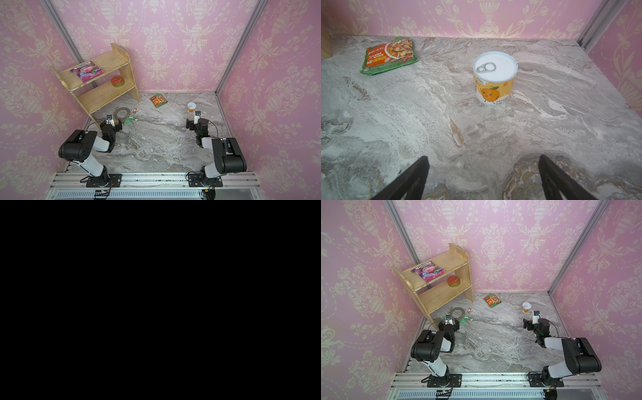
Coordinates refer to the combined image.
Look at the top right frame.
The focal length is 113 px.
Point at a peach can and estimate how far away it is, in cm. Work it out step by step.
Position in the image: (494, 81)
Edges: (473, 73), (513, 84)
Apparent span = √((513 − 473)² + (84 − 73)²) = 41 px
True span ≈ 6.6 cm
Distance from the camera = focal length × true span / apparent span = 113 × 6.6 / 41 = 18.2 cm
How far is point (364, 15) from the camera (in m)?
0.380
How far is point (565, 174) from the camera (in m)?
0.071
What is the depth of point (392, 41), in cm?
32.6
